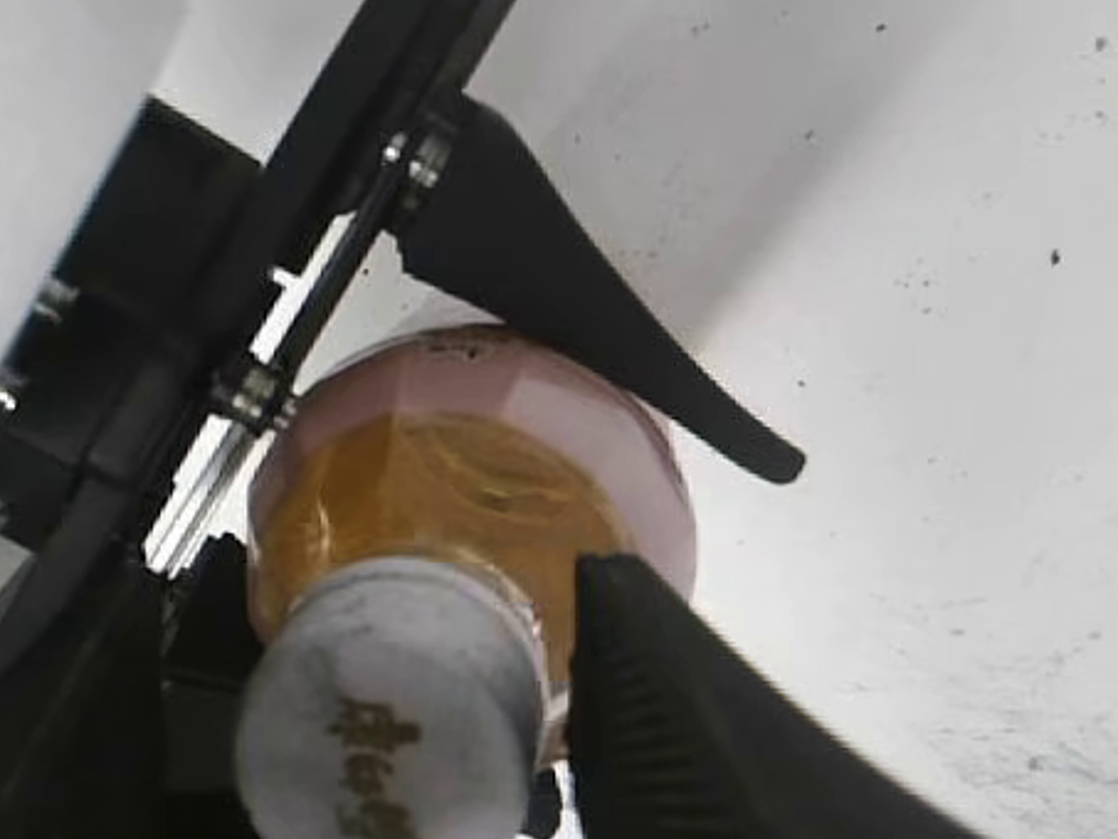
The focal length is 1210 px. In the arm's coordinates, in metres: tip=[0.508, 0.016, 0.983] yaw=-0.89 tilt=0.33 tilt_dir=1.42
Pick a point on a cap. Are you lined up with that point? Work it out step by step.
Cap: pixel (388, 753)
Where the gripper would land: (369, 651)
Offset right in the picture ≈ 0.003 m
Offset up in the picture ≈ -0.009 m
Picture right, in the arm's axes = (cos(yaw), sin(yaw)) = (cos(-0.89), sin(-0.89)) = (0.629, -0.777)
Picture up, in the arm's axes = (-sin(yaw), cos(yaw)) = (0.777, 0.629)
Move = offset right · picture right + offset up · picture up = 0.003 · (0.629, -0.777) + (-0.009) · (0.777, 0.629) = (-0.005, -0.008) m
New position = tip + move = (0.508, 0.016) + (-0.005, -0.008) = (0.503, 0.008) m
Distance to move = √((-0.005)² + (-0.008)²) = 0.009 m
Lined up (within 0.02 m)? 0.009 < 0.02, so yes
